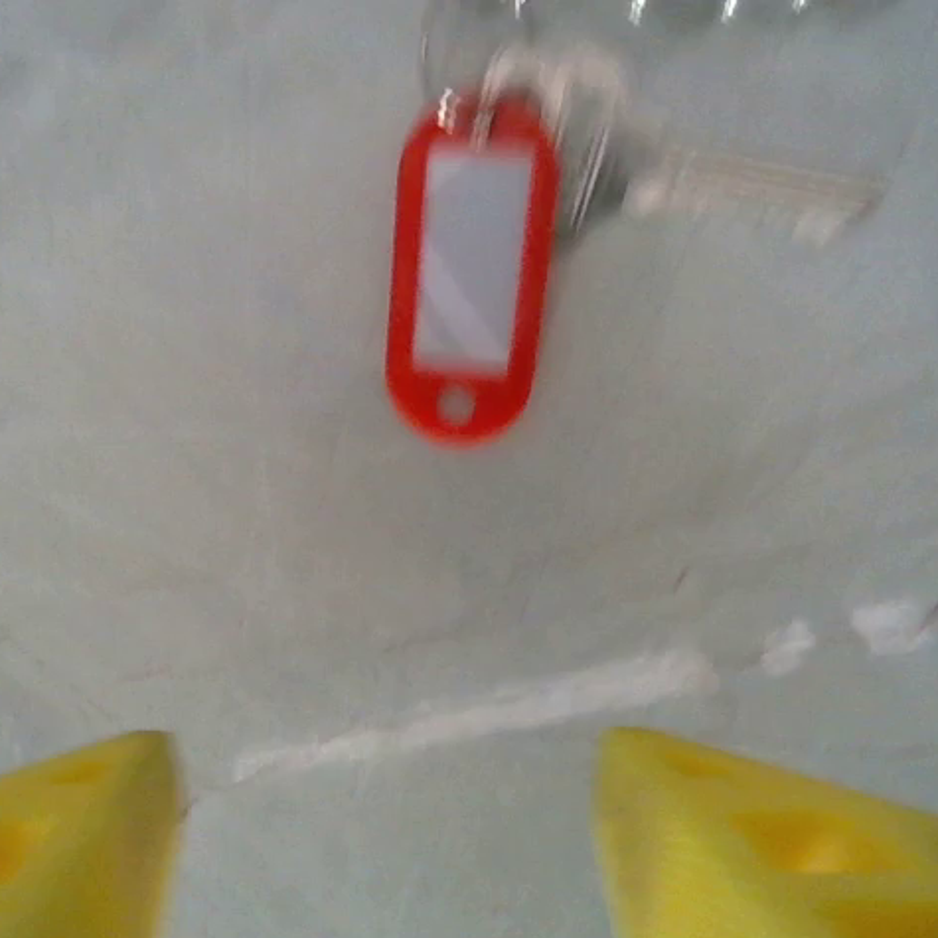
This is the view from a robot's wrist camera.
(1) To drag a cursor across this photo from the red tag at pixel (474, 267) to the blurred silver key at pixel (739, 190), which way would you move the mouse, left or right?
Solution: Right
(2) For someone standing behind the camera and looking the same way, is the blurred silver key at pixel (739, 190) to their left or right?
Solution: Right
